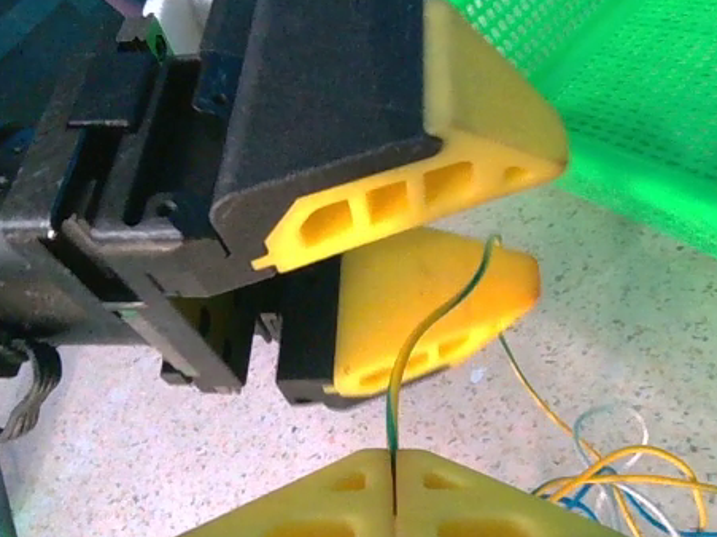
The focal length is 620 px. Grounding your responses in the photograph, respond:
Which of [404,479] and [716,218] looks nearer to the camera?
[404,479]

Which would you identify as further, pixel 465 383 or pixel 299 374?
pixel 465 383

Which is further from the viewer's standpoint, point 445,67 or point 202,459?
point 202,459

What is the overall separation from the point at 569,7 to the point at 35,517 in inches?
20.31

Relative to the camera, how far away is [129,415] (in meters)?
0.462

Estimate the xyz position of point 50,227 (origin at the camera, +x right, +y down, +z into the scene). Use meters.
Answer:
(-0.050, -0.007, 0.102)

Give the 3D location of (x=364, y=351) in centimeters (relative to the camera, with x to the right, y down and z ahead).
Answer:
(0.2, 2.2, 16.8)

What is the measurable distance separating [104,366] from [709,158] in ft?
1.512

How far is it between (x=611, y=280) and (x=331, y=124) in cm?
26.2

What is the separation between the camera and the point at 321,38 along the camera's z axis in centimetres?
11.0

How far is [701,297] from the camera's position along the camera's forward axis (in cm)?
29.1

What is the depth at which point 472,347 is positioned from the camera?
0.174 metres

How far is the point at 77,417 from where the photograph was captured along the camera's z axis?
49.4 cm

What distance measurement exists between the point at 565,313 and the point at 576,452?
0.074m

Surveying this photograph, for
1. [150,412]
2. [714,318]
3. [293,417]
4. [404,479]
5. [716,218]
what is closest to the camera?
[404,479]

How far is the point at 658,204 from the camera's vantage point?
0.222 meters

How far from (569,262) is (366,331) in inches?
8.15

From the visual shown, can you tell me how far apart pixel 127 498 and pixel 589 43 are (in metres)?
0.437

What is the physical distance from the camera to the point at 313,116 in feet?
0.333

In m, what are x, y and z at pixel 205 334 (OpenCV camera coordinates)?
(-0.032, 0.014, 0.132)

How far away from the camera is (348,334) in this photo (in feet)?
0.560

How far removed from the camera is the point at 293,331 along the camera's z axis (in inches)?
6.86

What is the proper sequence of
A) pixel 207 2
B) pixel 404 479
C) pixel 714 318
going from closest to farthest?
pixel 404 479
pixel 207 2
pixel 714 318
